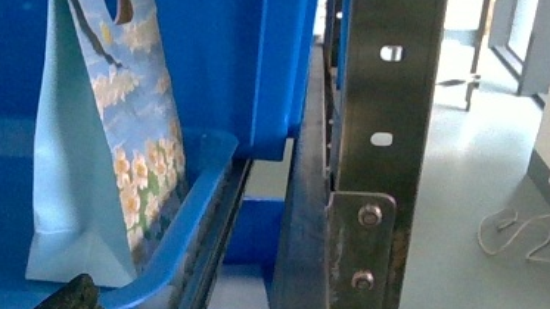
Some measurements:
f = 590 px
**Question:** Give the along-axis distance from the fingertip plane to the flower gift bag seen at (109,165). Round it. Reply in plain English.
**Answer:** Depth-wise, along the approach, the flower gift bag seen at (109,165) lies in front of the fingers by 6 inches.

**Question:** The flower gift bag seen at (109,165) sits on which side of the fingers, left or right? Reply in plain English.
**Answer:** Relative to the gripper, the flower gift bag seen at (109,165) is on the left.

